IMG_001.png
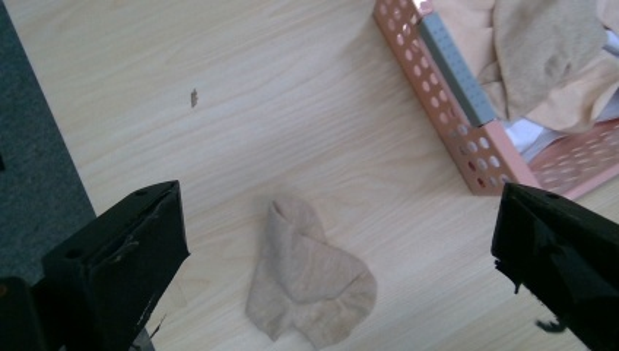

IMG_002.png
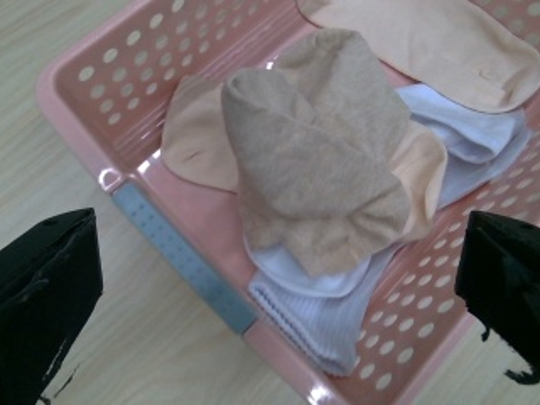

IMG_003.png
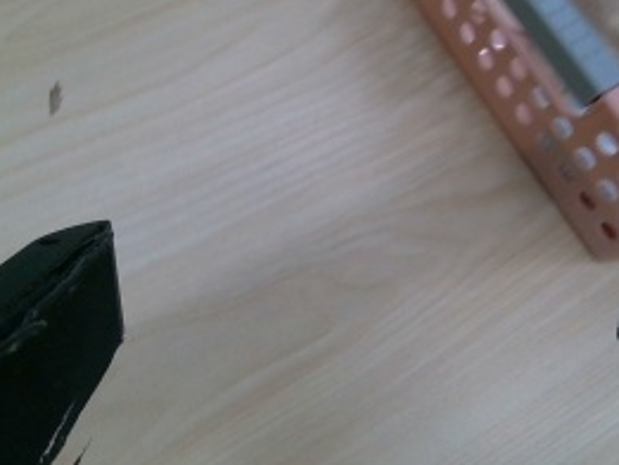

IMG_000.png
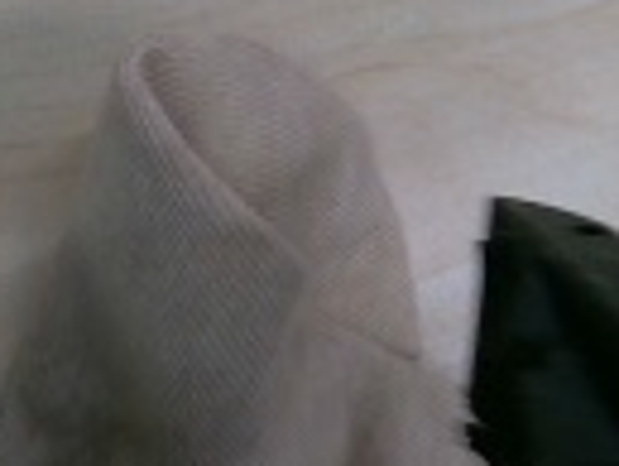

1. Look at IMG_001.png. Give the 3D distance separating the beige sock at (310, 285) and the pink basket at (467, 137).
around 7 inches
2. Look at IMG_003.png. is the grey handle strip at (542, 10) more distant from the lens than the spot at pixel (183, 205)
no
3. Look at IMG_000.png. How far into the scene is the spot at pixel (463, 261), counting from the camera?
around 6 inches
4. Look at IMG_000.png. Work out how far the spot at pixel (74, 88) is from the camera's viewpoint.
around 5 inches
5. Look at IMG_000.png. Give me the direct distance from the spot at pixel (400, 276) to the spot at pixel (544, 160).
around 1 inch
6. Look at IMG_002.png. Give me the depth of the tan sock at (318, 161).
around 8 inches
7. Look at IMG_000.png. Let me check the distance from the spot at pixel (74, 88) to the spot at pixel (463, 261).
around 2 inches
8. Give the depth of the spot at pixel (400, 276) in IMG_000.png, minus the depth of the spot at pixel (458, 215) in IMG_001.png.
-5 inches
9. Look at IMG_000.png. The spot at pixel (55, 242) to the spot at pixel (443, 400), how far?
around 2 inches
